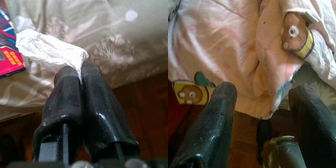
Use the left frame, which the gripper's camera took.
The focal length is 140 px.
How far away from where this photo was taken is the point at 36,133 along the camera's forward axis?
2.69 inches

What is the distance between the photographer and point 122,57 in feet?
0.965

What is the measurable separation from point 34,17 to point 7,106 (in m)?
0.183

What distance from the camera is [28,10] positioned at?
238mm

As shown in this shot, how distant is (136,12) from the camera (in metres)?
0.261

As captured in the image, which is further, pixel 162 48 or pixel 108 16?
pixel 162 48

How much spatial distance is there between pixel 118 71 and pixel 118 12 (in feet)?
0.384

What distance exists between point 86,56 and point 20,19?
191 millimetres

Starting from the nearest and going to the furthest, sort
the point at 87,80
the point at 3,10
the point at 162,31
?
the point at 87,80 → the point at 3,10 → the point at 162,31

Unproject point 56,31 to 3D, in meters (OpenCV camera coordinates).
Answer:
(-0.050, -0.092, 0.247)

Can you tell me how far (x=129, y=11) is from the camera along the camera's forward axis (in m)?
0.260

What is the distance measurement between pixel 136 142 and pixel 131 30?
24.8 centimetres

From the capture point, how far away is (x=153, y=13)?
26.5 cm

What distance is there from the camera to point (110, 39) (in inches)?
10.59

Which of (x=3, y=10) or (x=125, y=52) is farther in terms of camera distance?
(x=125, y=52)

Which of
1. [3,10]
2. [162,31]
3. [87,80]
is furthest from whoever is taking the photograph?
[162,31]

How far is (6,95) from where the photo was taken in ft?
0.866

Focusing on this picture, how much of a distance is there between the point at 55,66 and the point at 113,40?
19.9 cm

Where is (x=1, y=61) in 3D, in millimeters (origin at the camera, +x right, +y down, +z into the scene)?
(-138, -38, 229)

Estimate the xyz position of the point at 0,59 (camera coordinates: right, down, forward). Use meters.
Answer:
(-0.140, -0.041, 0.228)

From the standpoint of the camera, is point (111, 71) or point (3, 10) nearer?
point (3, 10)

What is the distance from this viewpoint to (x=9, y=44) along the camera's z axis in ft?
0.749
